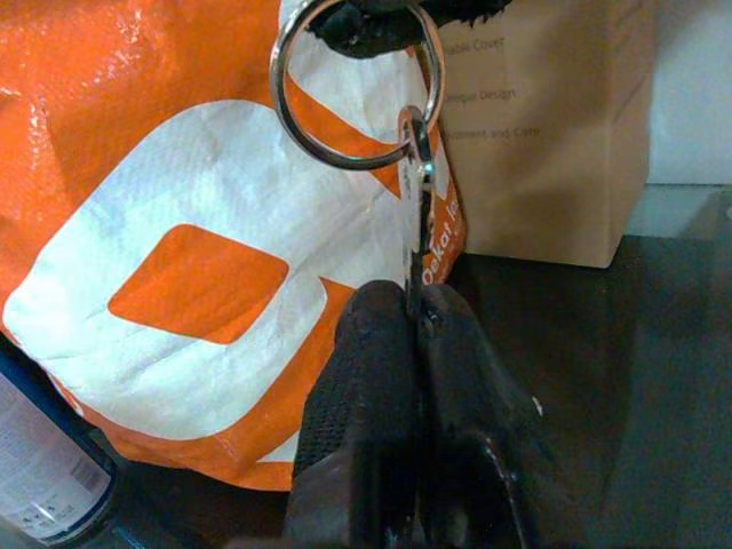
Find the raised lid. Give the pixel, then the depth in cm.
I don't see any raised lid in this image.

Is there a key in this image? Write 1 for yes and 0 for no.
1

